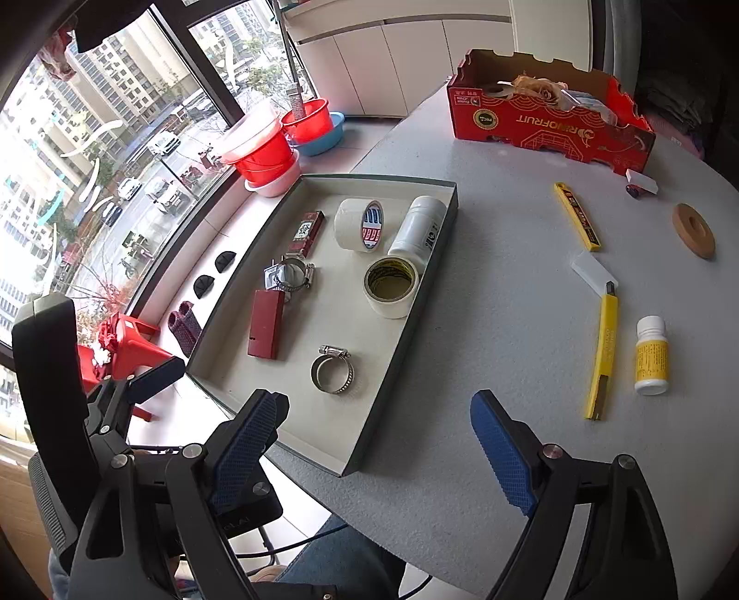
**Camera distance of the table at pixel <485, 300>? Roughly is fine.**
24 centimeters

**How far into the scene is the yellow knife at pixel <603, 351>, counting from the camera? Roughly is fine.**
18 centimeters

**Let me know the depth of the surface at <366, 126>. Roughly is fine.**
138 centimeters

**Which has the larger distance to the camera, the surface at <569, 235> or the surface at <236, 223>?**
The surface at <236, 223>

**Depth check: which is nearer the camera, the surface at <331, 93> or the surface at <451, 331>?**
The surface at <451, 331>

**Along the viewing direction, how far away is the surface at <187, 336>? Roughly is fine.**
100 centimeters

